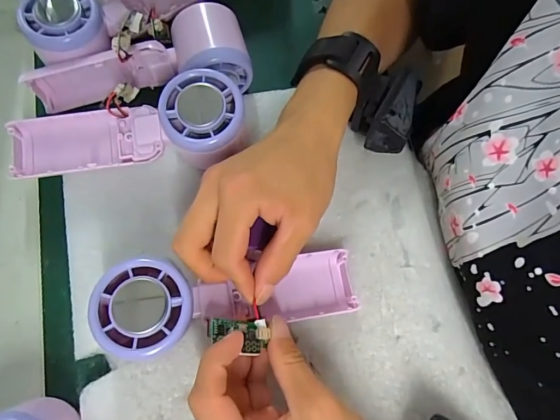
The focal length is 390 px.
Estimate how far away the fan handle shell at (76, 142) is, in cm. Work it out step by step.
Edge pixels: (11, 151), (163, 133)
True size ≈ 11.1 cm
Size in the image = √((163 - 11)² + (151 - 133)²) = 153 px
Distance from the camera = focal length · true size / size in the image = 390 · 11.1 / 153 = 28.3 cm
